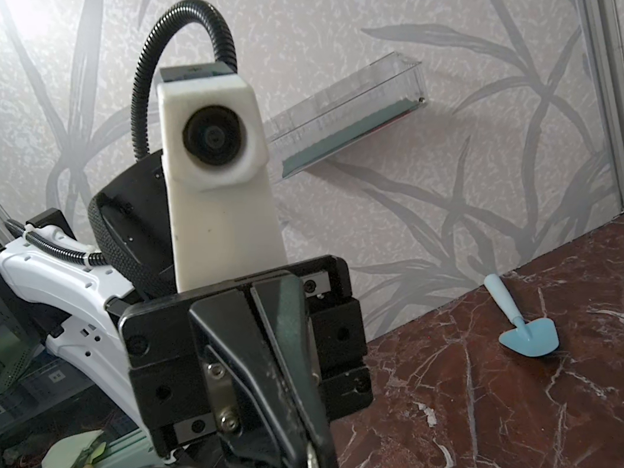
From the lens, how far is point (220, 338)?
0.435 ft

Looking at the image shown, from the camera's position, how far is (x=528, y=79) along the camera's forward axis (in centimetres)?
70.0

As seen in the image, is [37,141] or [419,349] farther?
[37,141]

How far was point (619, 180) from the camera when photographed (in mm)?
734

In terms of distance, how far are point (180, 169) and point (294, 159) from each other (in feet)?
1.522

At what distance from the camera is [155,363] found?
0.156m

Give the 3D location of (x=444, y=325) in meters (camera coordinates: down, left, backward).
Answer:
(0.150, -0.226, -0.667)

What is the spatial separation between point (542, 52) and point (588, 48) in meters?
0.076

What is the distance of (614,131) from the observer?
0.705 m

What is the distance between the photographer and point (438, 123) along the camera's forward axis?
2.339 ft

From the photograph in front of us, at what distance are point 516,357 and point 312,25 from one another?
0.558 metres

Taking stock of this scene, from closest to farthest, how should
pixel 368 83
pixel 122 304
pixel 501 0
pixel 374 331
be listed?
pixel 122 304
pixel 368 83
pixel 501 0
pixel 374 331

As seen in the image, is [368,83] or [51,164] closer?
[368,83]

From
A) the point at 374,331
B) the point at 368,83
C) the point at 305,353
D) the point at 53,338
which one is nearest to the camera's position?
the point at 305,353

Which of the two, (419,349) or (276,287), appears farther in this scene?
(419,349)

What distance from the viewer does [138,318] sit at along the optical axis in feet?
0.491

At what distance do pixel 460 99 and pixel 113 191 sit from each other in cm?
63.2

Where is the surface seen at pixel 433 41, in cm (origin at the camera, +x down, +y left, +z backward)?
(-28.6, -19.7, -68.1)

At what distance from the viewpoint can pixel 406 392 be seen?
1.886ft

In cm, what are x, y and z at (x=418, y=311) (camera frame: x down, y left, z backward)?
(15.3, -21.7, -80.5)

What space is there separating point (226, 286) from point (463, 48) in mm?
666

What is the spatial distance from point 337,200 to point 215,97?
1.974 ft

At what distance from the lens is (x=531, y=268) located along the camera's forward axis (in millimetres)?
684
